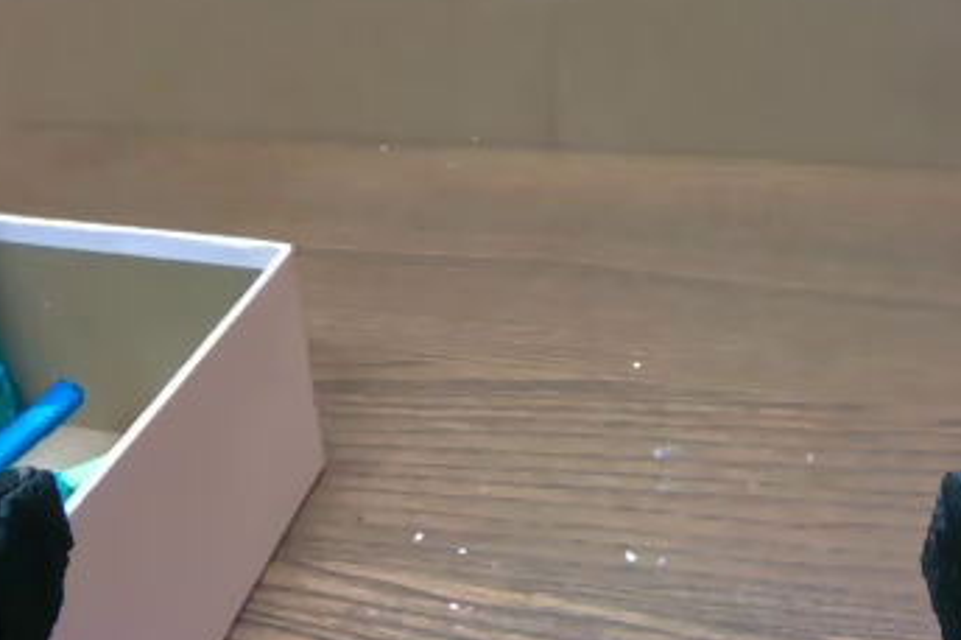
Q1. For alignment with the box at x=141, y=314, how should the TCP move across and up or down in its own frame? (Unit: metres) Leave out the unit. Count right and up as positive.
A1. -0.13, -0.12

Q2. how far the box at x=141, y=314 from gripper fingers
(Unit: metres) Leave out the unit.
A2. 0.28

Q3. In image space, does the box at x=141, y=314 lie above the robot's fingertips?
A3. yes

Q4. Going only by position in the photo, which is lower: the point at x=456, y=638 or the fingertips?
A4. the point at x=456, y=638

